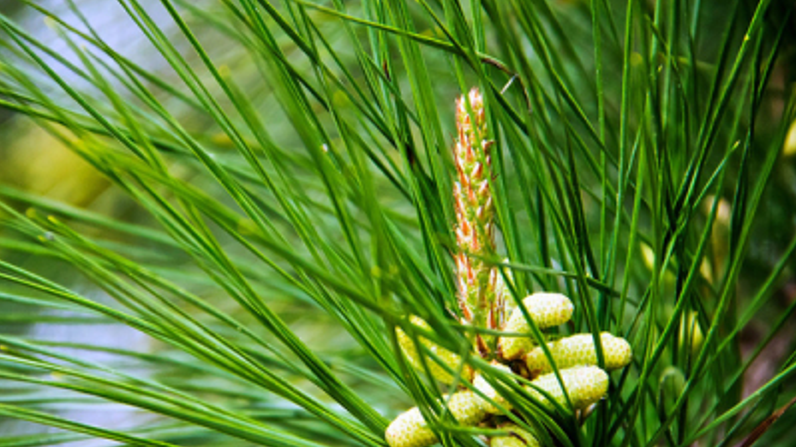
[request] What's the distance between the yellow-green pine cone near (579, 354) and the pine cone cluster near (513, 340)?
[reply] 1.1 cm
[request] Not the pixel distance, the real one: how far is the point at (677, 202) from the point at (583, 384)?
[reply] 3.5 cm
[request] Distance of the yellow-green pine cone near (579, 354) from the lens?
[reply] 14.8 cm
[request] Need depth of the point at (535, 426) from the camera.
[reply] 14.3 cm
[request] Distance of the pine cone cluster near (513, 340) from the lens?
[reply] 15.3 cm
